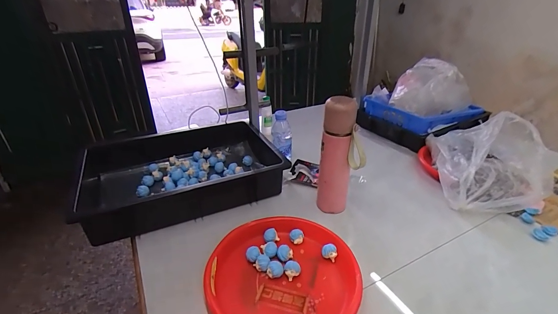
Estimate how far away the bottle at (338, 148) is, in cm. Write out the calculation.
Edge pixels: (347, 96), (337, 213)
Real span ≈ 24.6 cm
Span in the image = √((347 - 337)² + (213 - 96)²) = 117 px
Focal length ≈ 290 px
Distance from the camera = focal length · real span / span in the image = 290 · 24.6 / 117 = 61.0 cm
